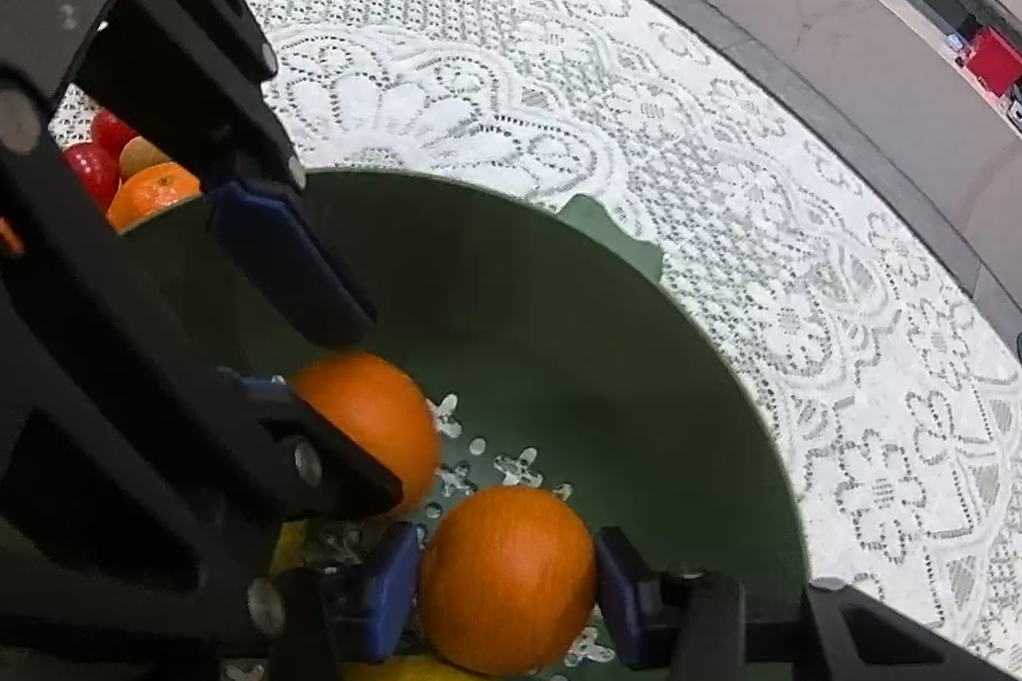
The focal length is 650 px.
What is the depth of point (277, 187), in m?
0.116
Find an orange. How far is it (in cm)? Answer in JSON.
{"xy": [505, 600], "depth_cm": 12.2}
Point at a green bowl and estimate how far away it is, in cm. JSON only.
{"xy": [558, 349], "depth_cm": 19.0}
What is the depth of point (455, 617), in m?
0.125
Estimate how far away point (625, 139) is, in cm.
33.0
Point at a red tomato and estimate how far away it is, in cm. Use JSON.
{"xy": [99, 169], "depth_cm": 20.3}
